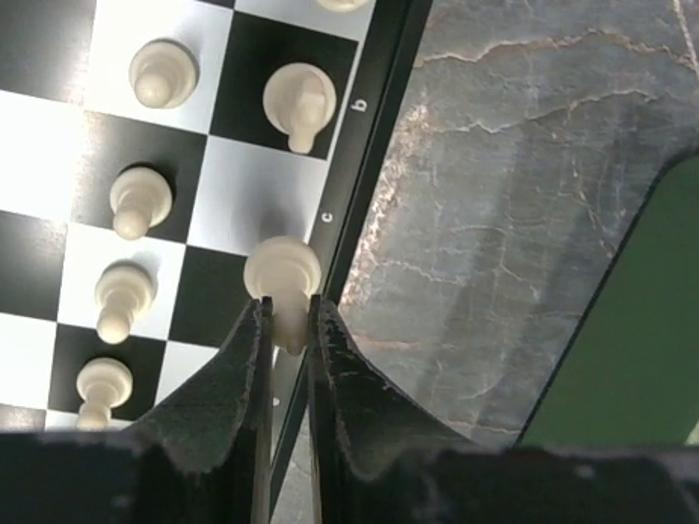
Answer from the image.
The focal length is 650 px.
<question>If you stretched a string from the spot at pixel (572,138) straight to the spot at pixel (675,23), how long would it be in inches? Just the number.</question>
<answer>1.6</answer>
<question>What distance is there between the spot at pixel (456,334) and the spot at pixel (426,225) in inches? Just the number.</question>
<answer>1.7</answer>
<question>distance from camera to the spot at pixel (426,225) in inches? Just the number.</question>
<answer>8.0</answer>
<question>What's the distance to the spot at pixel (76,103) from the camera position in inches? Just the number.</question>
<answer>6.1</answer>
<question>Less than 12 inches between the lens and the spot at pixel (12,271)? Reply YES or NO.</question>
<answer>YES</answer>
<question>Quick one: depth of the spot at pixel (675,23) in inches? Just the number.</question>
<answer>7.4</answer>
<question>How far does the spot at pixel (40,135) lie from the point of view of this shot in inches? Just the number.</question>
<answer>6.2</answer>
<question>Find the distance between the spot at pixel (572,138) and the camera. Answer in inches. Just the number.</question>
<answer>7.8</answer>
